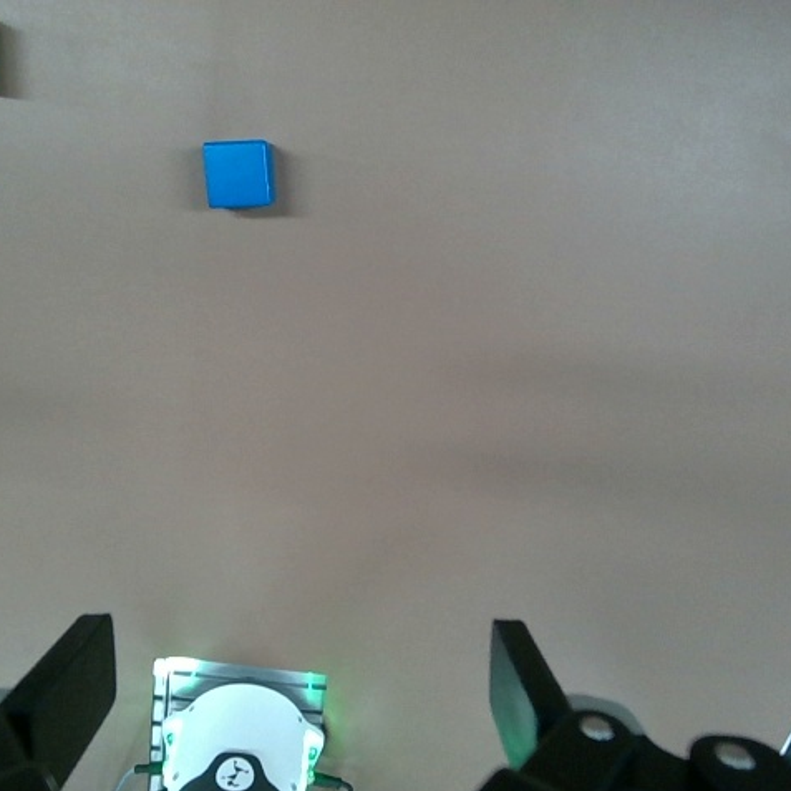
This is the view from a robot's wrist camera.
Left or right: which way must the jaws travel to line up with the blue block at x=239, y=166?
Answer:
left
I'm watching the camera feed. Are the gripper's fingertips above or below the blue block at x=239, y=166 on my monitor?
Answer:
below
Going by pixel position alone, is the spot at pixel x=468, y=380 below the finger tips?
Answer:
no
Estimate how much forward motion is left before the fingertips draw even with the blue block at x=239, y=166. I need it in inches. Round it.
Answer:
14
